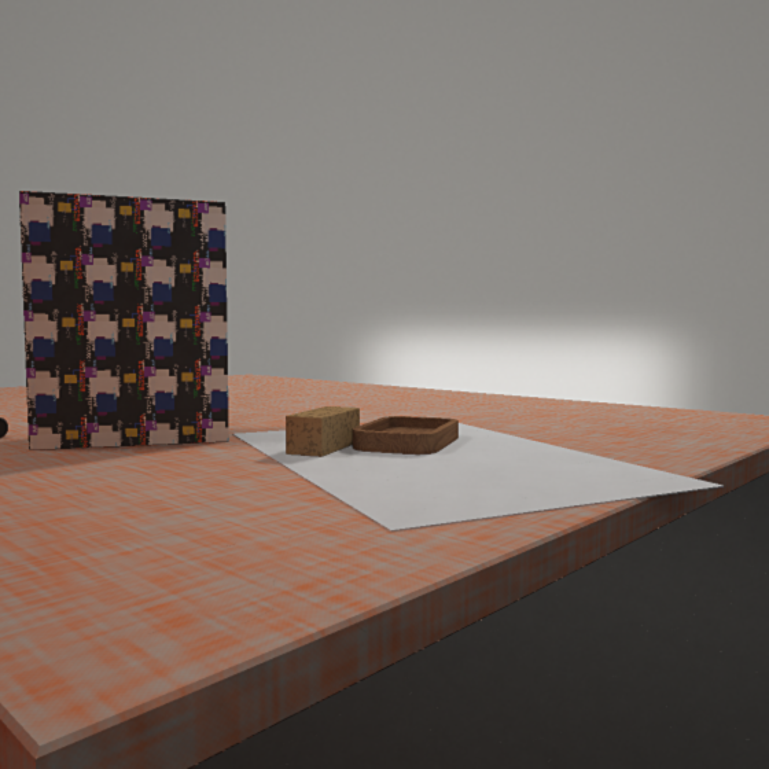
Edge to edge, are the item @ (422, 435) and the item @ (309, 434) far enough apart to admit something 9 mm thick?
Nope
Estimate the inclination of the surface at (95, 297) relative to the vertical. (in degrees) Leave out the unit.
0
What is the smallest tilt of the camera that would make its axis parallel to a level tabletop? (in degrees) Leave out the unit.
5
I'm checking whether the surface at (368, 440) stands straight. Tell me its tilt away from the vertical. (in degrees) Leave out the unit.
1
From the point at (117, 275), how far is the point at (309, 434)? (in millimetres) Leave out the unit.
248
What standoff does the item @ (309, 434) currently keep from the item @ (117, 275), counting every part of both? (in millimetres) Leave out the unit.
92
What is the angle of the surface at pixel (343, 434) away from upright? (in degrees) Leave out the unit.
0
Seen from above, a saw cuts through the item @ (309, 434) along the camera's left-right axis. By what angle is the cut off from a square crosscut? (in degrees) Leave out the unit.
21
